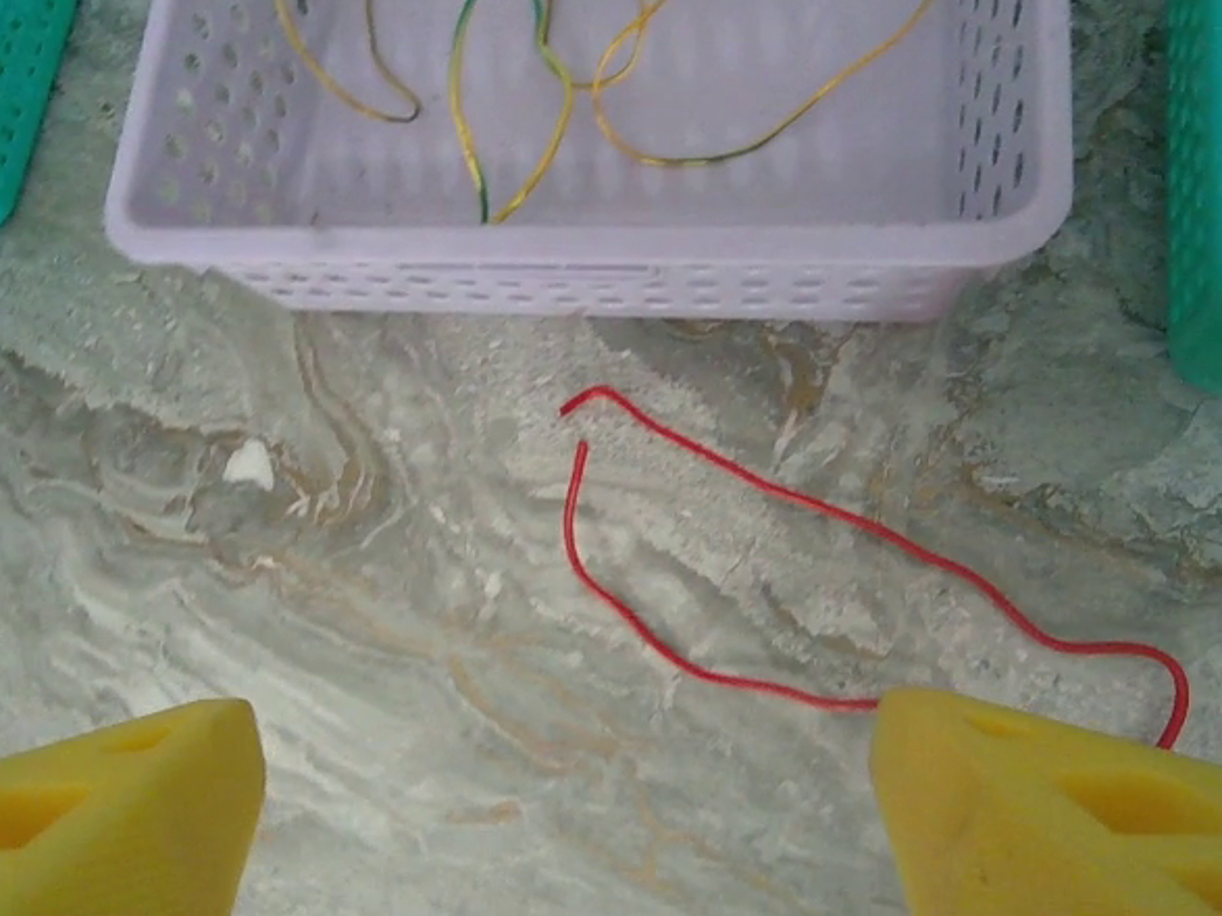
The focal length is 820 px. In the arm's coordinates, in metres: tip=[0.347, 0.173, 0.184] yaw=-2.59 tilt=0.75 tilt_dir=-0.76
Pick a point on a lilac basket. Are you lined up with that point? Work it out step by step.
Lilac basket: pixel (577, 267)
Where the gripper would land if lowered straight down: (692, 684)
Gap right in the picture ≈ -0.016 m
Gap up in the picture ≈ 0.104 m
Picture right, in the arm's axes = (cos(yaw), sin(yaw)) = (cos(-2.59), sin(-2.59)) = (-0.852, -0.524)
Picture up, in the arm's axes = (-sin(yaw), cos(yaw)) = (0.524, -0.852)
Move = gap right · picture right + gap up · picture up = -0.016 · (-0.852, -0.524) + 0.104 · (0.524, -0.852) = (0.068, -0.080) m
New position = tip + move = (0.347, 0.173) + (0.068, -0.080) = (0.415, 0.093) m
Length of the move = √(0.068² + (-0.080)²) = 0.105 m
Lined up (within 0.02 m)? 0.105 ≥ 0.02, so no
